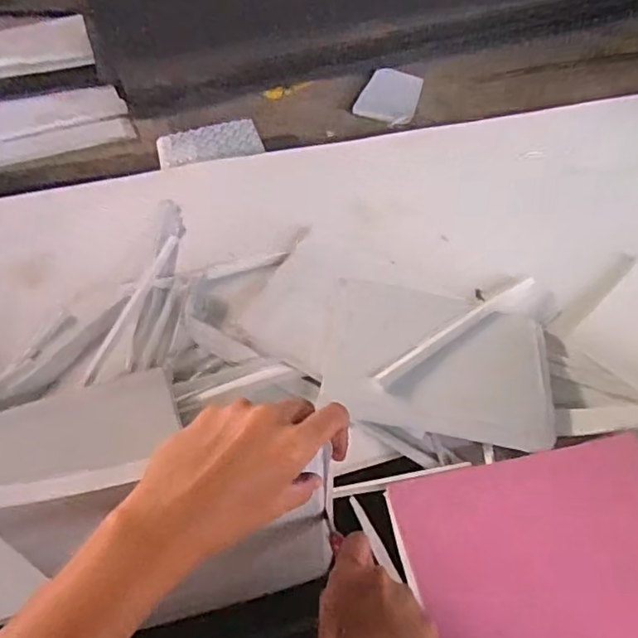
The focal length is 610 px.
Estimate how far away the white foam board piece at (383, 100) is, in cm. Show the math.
Edges: (358, 96), (415, 113)
True size: about 11.0 cm
Size in the image = sqrt((415 - 358)^2 + (113 - 96)^2) = 59 px
Distance from the camera = focal length * true size / size in the image = 610 * 11.0 / 59 = 113.7 cm
